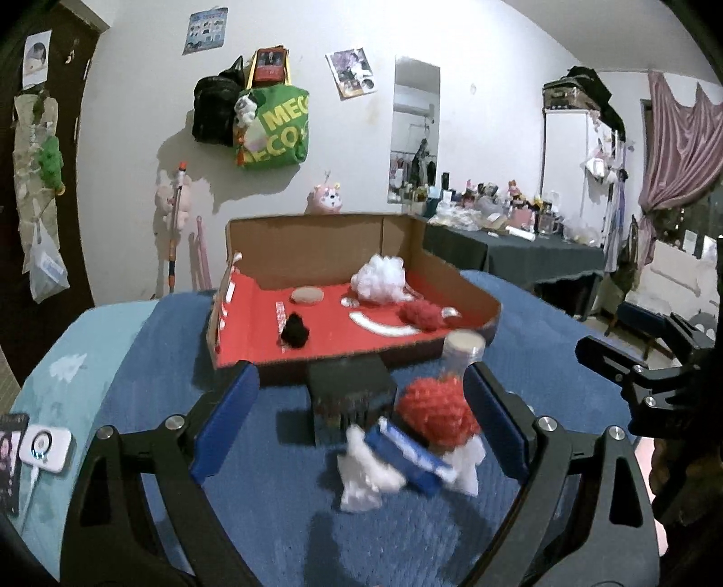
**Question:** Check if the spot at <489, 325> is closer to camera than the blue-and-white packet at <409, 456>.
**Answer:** no

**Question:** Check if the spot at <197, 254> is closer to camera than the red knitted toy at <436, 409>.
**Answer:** no

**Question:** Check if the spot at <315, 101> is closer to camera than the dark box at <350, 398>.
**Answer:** no

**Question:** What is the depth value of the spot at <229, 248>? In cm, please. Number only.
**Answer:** 42.8

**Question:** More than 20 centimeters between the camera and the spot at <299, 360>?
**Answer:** yes

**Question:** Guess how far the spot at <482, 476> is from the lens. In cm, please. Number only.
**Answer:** 17.8

